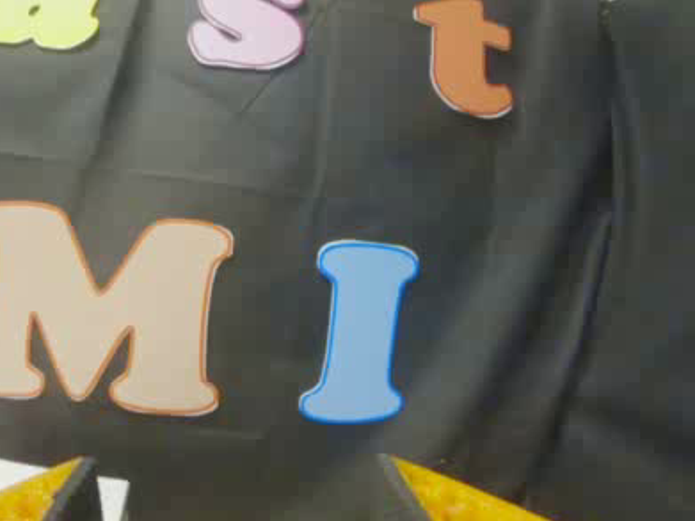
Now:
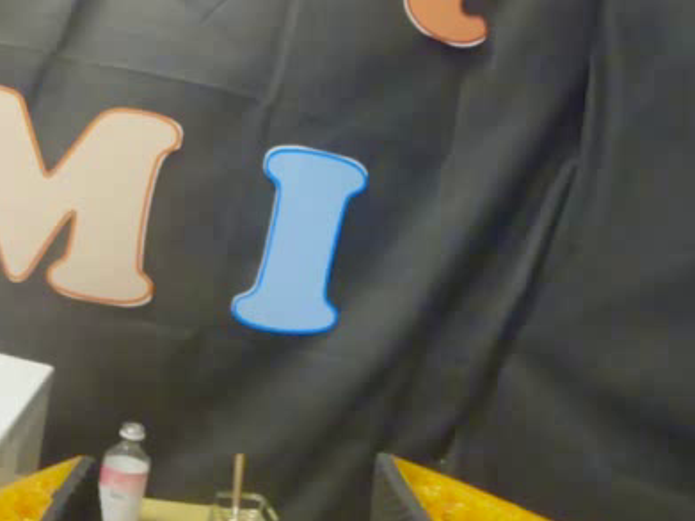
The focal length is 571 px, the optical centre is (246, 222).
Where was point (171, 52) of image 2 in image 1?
[210, 154]
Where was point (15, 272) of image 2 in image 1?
[75, 392]
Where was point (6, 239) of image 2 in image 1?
[63, 359]
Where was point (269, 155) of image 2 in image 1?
[321, 252]
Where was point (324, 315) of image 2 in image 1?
[390, 401]
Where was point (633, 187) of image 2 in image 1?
[671, 237]
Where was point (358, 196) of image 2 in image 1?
[412, 282]
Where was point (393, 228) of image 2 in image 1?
[448, 307]
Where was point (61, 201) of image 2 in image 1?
[117, 318]
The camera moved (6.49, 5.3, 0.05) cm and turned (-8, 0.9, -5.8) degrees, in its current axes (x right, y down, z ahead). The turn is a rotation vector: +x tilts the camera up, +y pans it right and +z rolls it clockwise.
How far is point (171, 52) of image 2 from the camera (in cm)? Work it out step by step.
Match in image 1: (210, 154)
Lens distortion: too large to triangulate
Depth ≈ 83.9 cm
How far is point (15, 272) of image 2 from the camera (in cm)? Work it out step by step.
Match in image 1: (75, 392)
Lens distortion: too large to triangulate
Depth ≈ 78.3 cm
